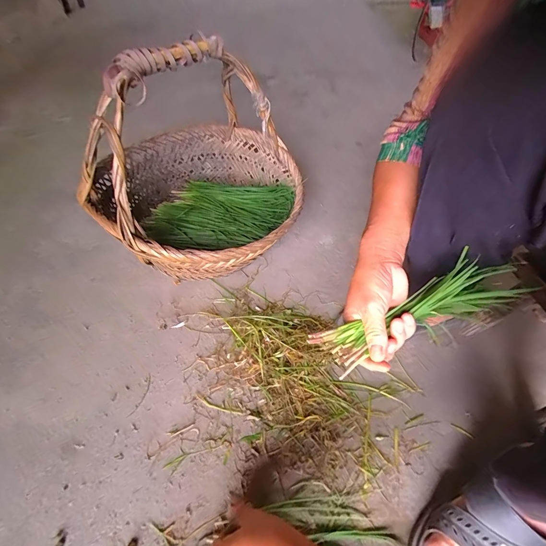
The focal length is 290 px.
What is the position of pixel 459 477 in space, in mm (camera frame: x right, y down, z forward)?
(266, 291, 408)

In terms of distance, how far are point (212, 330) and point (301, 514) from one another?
0.315 metres

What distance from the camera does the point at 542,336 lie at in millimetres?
556

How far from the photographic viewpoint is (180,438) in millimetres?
444

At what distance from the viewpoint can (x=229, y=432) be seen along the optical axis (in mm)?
448

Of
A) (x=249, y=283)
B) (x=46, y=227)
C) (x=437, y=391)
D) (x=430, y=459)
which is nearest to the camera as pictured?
(x=430, y=459)

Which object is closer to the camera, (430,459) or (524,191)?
(524,191)

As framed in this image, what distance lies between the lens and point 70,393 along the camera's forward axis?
490mm

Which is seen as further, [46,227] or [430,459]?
[46,227]

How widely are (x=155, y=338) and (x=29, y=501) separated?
0.268 metres

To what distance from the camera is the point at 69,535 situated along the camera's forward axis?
37.6 centimetres

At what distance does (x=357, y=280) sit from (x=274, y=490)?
12.66 inches

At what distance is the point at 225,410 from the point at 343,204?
62.9cm

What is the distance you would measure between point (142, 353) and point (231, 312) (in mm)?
181

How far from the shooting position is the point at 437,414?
1.526 feet

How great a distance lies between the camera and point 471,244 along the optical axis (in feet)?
1.046

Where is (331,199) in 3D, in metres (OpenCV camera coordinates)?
(0.174, -0.220, 0.855)

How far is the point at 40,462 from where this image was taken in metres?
0.426

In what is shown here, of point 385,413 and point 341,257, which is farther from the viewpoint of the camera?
point 341,257

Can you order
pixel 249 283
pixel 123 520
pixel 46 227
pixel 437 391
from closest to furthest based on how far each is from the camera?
pixel 123 520 → pixel 437 391 → pixel 249 283 → pixel 46 227

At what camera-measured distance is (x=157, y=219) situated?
0.641m

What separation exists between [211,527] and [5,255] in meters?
0.738

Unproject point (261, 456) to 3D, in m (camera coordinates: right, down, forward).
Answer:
(-0.018, 0.274, 0.428)
